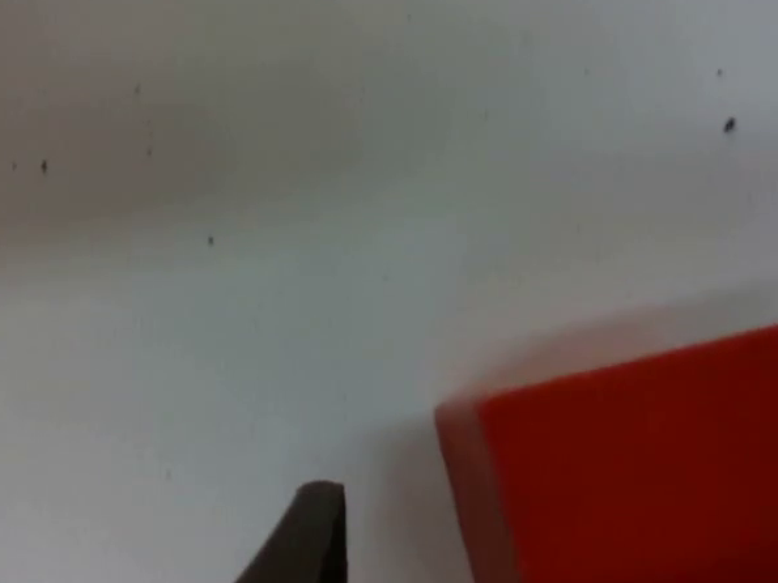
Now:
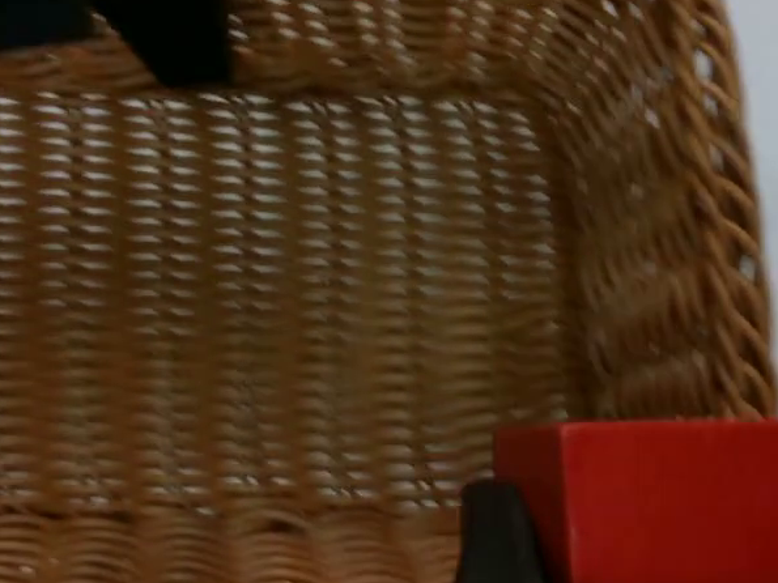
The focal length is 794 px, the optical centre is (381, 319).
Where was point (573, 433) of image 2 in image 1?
moved
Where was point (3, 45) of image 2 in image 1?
moved
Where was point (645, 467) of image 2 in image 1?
moved
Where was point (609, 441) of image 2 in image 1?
moved
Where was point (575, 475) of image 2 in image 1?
moved
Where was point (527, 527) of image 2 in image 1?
on the gripper
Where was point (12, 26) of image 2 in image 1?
out of view
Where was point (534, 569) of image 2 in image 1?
on the gripper
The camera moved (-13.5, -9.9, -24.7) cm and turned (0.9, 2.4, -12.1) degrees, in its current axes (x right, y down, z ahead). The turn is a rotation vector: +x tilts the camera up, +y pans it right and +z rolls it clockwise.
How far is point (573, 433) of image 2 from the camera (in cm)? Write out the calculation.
In image 1: it moved, so can't triangulate
Estimated depth ≈ 9.9 cm
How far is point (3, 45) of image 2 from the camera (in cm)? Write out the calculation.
In image 1: it moved, so can't triangulate
Estimated depth ≈ 14.9 cm
